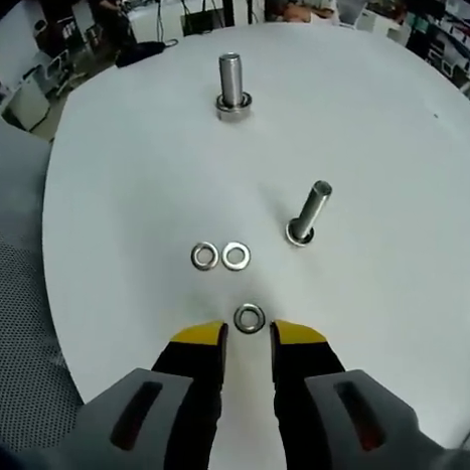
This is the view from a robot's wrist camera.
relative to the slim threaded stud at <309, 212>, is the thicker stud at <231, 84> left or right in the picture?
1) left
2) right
1) left

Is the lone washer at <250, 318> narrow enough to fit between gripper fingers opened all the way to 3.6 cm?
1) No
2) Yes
2) Yes

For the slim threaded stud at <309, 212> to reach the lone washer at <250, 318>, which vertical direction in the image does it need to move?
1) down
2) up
1) down

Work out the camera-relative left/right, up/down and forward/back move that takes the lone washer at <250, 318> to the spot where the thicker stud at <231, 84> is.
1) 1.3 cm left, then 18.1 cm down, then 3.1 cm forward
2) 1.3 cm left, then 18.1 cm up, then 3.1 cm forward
2) 1.3 cm left, then 18.1 cm up, then 3.1 cm forward

